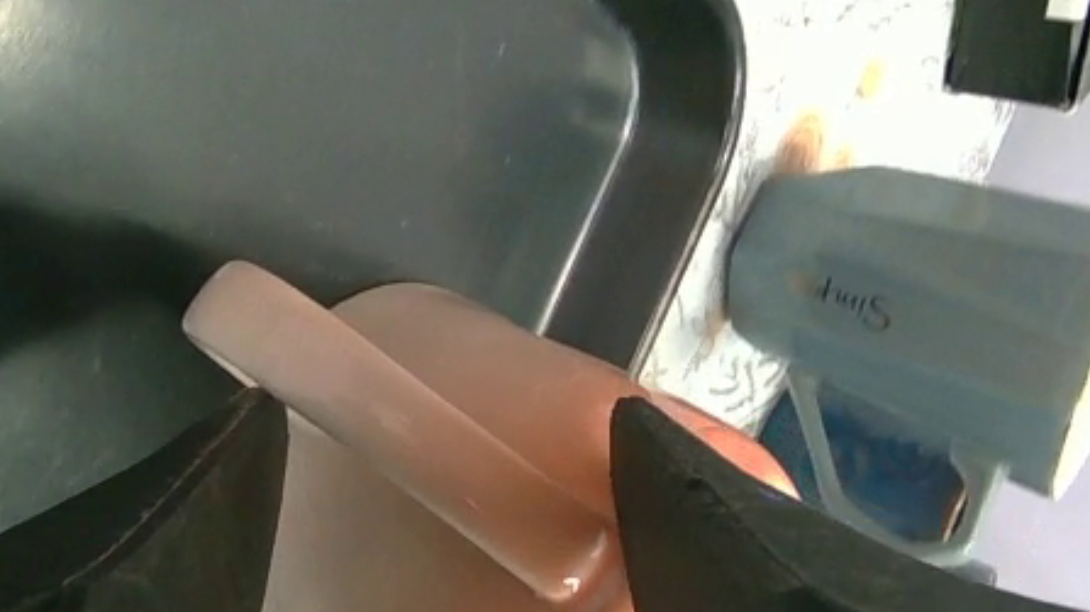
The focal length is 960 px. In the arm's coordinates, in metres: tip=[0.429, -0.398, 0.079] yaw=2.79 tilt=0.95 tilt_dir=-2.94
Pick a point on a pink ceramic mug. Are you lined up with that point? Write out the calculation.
Pink ceramic mug: at (449, 601)
Spot straight below the gripper: (445, 414)
Gap right in the picture ≈ -0.010 m
Gap up in the picture ≈ -0.024 m
Picture right, in the arm's axes = (cos(yaw), sin(yaw)) = (cos(2.79), sin(2.79)) = (-0.939, 0.344)
Picture up, in the arm's axes = (-sin(yaw), cos(yaw)) = (-0.344, -0.939)
Move = gap right · picture right + gap up · picture up = -0.010 · (-0.939, 0.344) + (-0.024) · (-0.344, -0.939) = (0.018, 0.019) m
Target = tip + move = (0.429, -0.398) + (0.018, 0.019) = (0.447, -0.379) m
Distance to move = √(0.018² + 0.019²) = 0.026 m
Lined up (within 0.02 m)? 0.026 ≥ 0.02, so no
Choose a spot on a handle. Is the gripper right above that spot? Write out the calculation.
Handle: at (281, 340)
Spot straight below the gripper: (445, 414)
Gap right in the picture ≈ -0.017 m
Gap up in the picture ≈ 0.013 m
Picture right, in the arm's axes = (cos(yaw), sin(yaw)) = (cos(2.79), sin(2.79)) = (-0.939, 0.344)
Picture up, in the arm's axes = (-sin(yaw), cos(yaw)) = (-0.344, -0.939)
Move = gap right · picture right + gap up · picture up = -0.017 · (-0.939, 0.344) + 0.013 · (-0.344, -0.939) = (0.011, -0.018) m
Target = tip + move = (0.429, -0.398) + (0.011, -0.018) = (0.440, -0.416) m
Distance to move = √(0.011² + (-0.018)²) = 0.021 m
Lined up (within 0.02 m)? 0.021 ≥ 0.02, so no
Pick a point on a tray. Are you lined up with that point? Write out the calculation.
Tray: at (91, 3)
Spot straight below the gripper: (445, 414)
Gap right in the picture ≈ -0.020 m
Gap up in the picture ≈ 0.060 m
Picture right, in the arm's axes = (cos(yaw), sin(yaw)) = (cos(2.79), sin(2.79)) = (-0.939, 0.344)
Picture up, in the arm's axes = (-sin(yaw), cos(yaw)) = (-0.344, -0.939)
Move = gap right · picture right + gap up · picture up = -0.020 · (-0.939, 0.344) + 0.060 · (-0.344, -0.939) = (-0.002, -0.063) m
Target = tip + move = (0.429, -0.398) + (-0.002, -0.063) = (0.427, -0.461) m
Distance to move = √((-0.002)² + (-0.063)²) = 0.063 m
Lined up (within 0.02 m)? 0.063 ≥ 0.02, so no
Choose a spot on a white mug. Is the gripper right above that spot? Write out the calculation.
White mug: at (979, 313)
Spot straight below the gripper: (445, 414)
Gap right in the picture ≈ 0.175 m
Gap up in the picture ≈ -0.033 m (measured parallel to the ground, though from here the point appears above the landing spot)
Picture right, in the arm's axes = (cos(yaw), sin(yaw)) = (cos(2.79), sin(2.79)) = (-0.939, 0.344)
Picture up, in the arm's axes = (-sin(yaw), cos(yaw)) = (-0.344, -0.939)
Move = gap right · picture right + gap up · picture up = 0.175 · (-0.939, 0.344) + (-0.033) · (-0.344, -0.939) = (-0.153, 0.091) m
Target = tip + move = (0.429, -0.398) + (-0.153, 0.091) = (0.276, -0.307) m
Distance to move = √((-0.153)² + 0.091²) = 0.178 m
Lined up (within 0.02 m)? 0.178 ≥ 0.02, so no
